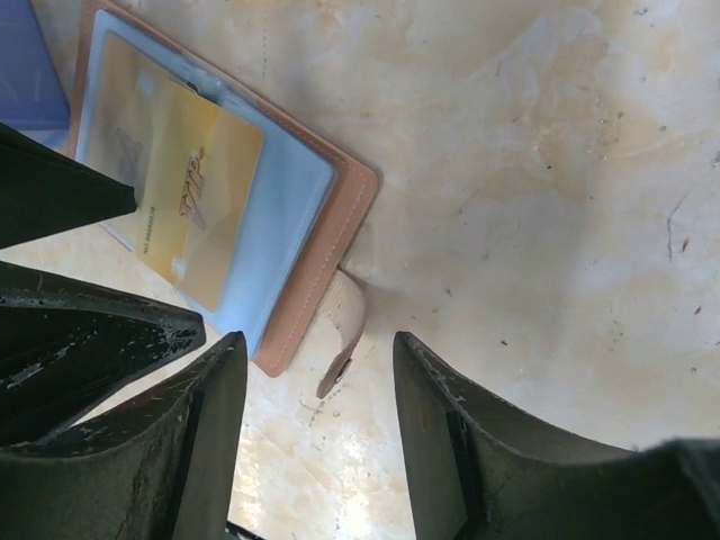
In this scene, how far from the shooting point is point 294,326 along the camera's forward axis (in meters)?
0.208

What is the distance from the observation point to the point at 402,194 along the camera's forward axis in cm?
17.0

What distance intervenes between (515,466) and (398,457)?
0.155 metres

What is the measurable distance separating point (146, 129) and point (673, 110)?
0.202m

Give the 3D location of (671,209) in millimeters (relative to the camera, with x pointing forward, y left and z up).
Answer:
(135, -84, 16)

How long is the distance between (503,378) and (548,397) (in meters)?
0.015

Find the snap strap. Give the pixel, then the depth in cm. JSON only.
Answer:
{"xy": [342, 325], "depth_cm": 19.6}

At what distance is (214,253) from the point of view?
0.204 meters

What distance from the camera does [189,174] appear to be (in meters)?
0.201

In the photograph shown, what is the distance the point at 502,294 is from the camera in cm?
16.3

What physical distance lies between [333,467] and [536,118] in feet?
0.544

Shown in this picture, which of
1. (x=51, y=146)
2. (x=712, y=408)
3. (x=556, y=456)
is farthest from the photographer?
(x=51, y=146)

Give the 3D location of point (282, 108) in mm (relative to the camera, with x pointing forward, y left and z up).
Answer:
(184, 30, 61)

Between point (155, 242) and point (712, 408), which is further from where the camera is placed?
point (155, 242)

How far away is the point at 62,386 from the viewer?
5.15 inches

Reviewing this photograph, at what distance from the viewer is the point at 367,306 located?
189 mm

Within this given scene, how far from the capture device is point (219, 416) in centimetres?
10.5

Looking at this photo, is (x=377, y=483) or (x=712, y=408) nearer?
(x=712, y=408)
